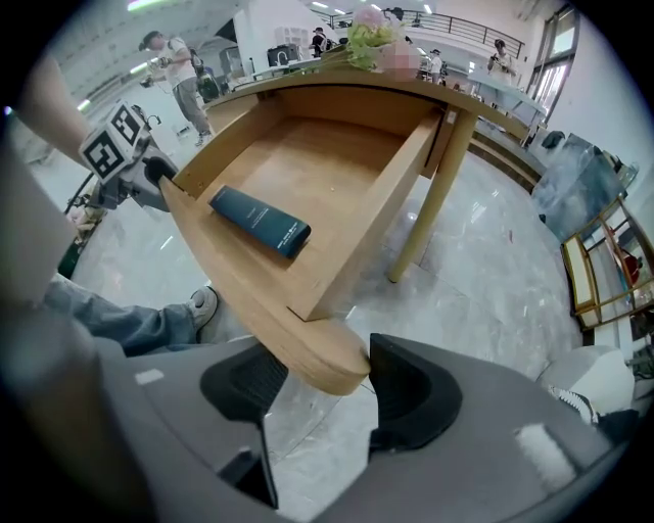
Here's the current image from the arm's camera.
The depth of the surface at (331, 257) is 90 mm.
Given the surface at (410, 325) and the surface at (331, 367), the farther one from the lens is the surface at (410, 325).
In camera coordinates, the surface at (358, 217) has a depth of 97 mm.
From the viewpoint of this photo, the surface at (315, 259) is 157 mm away.
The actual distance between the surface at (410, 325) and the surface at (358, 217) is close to 417 mm.
